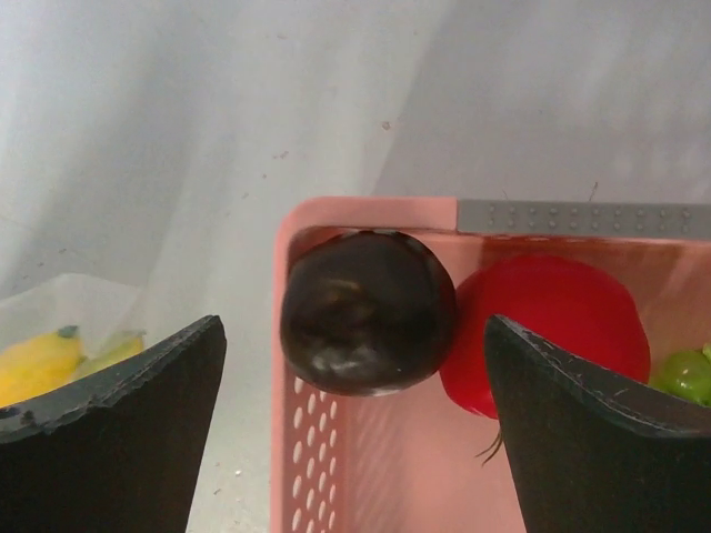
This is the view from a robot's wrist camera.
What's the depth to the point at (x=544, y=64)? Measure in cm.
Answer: About 22.6 cm from the camera.
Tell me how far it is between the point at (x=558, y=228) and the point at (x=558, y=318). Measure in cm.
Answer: Roughly 3.2 cm.
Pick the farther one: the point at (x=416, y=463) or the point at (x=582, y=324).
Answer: The point at (x=416, y=463), it's more distant.
